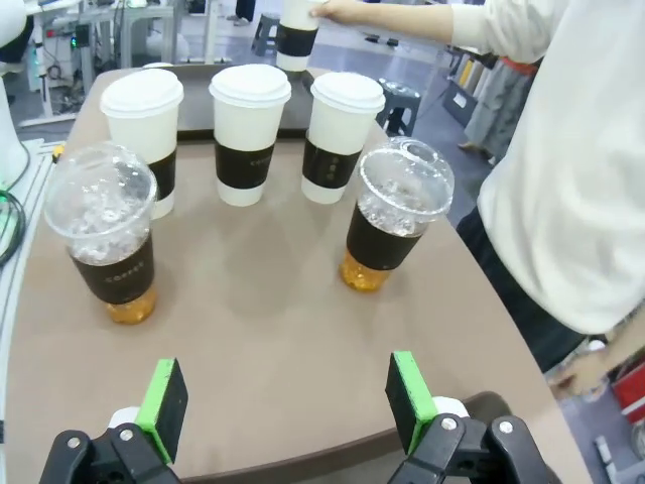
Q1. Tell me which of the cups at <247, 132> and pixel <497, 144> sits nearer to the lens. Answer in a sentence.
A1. In the comparison between the cups at <247, 132> and pixel <497, 144>, the closer to the camera is the cups at <247, 132>.

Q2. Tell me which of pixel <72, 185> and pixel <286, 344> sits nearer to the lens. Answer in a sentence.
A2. In the comparison between pixel <72, 185> and pixel <286, 344>, the closer to the camera is pixel <72, 185>.

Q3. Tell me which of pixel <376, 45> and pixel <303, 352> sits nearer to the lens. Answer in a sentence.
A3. In the comparison between pixel <376, 45> and pixel <303, 352>, the closer to the camera is pixel <303, 352>.

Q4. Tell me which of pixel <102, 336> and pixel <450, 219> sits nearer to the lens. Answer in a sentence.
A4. In the comparison between pixel <102, 336> and pixel <450, 219>, the closer to the camera is pixel <102, 336>.

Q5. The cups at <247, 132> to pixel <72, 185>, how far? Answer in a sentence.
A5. The distance of the cups at <247, 132> from pixel <72, 185> is about 21.0 cm.

